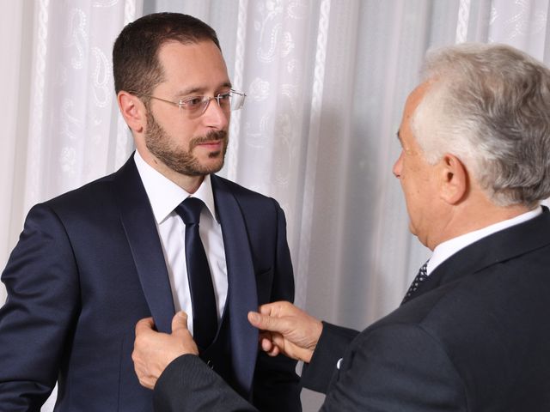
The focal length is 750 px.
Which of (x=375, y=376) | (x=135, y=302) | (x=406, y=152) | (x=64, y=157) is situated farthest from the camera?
(x=64, y=157)

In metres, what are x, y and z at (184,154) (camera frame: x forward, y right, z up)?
(1.56, -0.19, 0.11)

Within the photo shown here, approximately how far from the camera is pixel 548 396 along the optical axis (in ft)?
3.67

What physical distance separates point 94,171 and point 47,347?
651 mm

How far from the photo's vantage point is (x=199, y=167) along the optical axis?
1.57 m

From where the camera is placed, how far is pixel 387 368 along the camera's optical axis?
104cm

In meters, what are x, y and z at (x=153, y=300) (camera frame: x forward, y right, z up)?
(1.47, -0.24, -0.19)

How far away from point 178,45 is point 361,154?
806 mm

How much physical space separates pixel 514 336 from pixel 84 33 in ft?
4.52

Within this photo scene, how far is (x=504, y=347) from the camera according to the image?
104 cm

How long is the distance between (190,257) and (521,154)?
712 millimetres

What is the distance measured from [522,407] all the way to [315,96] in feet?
4.02

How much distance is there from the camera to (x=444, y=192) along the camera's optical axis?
1.19m

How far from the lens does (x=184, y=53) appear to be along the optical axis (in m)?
1.56

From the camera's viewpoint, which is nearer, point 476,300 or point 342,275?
point 476,300

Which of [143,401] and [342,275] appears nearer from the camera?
[143,401]

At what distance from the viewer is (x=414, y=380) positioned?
3.33 ft

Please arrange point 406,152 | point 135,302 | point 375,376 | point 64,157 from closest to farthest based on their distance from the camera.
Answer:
point 375,376
point 406,152
point 135,302
point 64,157

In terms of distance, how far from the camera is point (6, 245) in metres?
1.97

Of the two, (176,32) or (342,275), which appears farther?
(342,275)

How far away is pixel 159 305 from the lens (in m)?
1.47

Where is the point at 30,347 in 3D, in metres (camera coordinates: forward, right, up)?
(1.42, -0.46, -0.27)

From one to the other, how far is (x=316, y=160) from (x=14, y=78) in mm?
848
